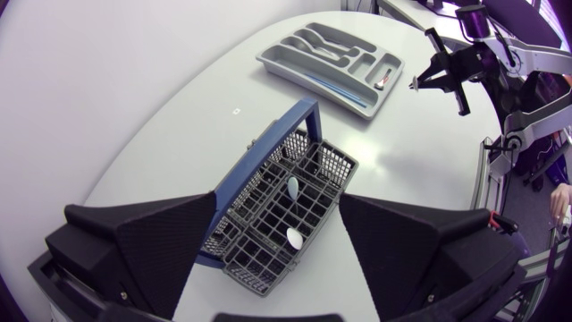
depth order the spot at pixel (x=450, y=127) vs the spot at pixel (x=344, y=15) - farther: the spot at pixel (x=344, y=15)
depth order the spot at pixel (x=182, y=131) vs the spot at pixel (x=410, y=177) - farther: the spot at pixel (x=182, y=131)
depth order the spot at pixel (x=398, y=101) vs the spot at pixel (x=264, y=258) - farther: the spot at pixel (x=398, y=101)
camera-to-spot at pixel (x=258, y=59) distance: 53.1 centimeters
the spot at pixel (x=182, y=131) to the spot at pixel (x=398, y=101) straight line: 57.7 centimeters
